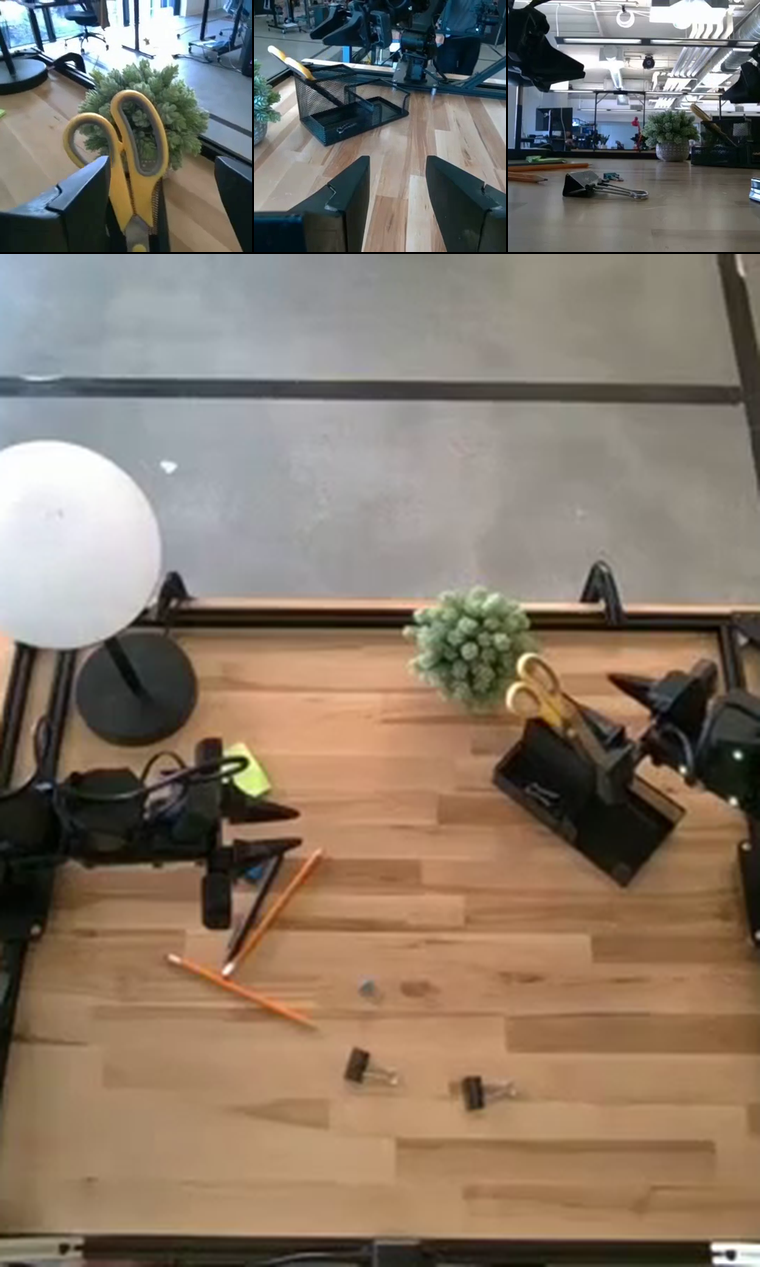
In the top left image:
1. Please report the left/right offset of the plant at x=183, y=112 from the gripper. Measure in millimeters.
30 to the right
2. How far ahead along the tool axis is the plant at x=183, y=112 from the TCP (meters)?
0.133
